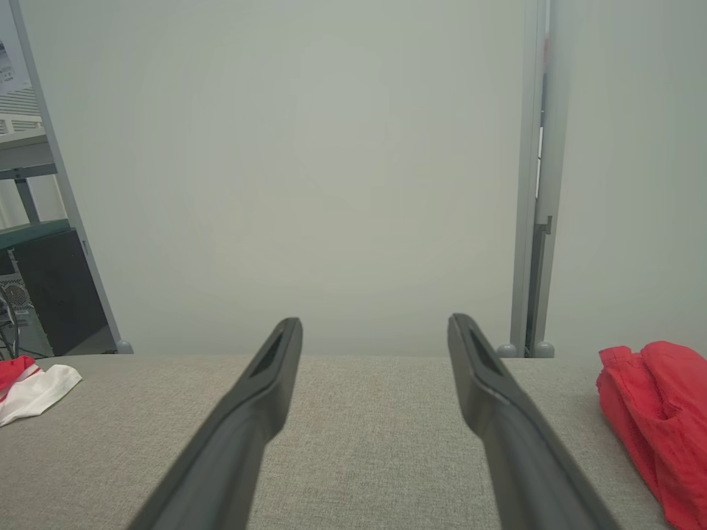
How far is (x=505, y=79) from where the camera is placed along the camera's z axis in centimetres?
60.6

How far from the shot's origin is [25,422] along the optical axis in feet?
1.297

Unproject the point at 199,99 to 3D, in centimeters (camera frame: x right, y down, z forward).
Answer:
(-28.8, -31.2, 72.1)

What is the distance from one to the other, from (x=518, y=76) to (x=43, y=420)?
80.4 cm

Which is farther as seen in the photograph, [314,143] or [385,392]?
[314,143]

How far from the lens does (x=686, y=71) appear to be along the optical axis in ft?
1.784

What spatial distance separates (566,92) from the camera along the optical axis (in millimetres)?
594

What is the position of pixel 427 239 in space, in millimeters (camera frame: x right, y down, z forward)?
(143, -49, 702)

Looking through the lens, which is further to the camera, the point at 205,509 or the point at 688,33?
the point at 688,33

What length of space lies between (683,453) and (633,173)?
541 mm

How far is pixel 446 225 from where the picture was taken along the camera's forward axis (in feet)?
2.258

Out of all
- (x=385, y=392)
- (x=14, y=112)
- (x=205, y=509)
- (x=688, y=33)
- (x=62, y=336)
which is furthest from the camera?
(x=62, y=336)

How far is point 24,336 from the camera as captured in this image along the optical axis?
4.630 ft

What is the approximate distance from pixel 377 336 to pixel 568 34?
62.5 cm

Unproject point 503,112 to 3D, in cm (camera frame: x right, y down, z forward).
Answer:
(25.2, -25.7, 61.9)

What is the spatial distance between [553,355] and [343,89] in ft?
2.131

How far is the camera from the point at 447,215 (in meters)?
0.683

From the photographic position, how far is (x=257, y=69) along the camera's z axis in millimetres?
684

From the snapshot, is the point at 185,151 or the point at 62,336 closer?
the point at 185,151

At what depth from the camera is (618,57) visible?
1.844ft

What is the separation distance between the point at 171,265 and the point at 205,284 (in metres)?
0.086

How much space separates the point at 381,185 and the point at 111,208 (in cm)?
60.0

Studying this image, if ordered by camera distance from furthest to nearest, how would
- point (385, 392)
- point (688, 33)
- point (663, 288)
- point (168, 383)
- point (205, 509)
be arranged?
point (663, 288)
point (688, 33)
point (168, 383)
point (385, 392)
point (205, 509)
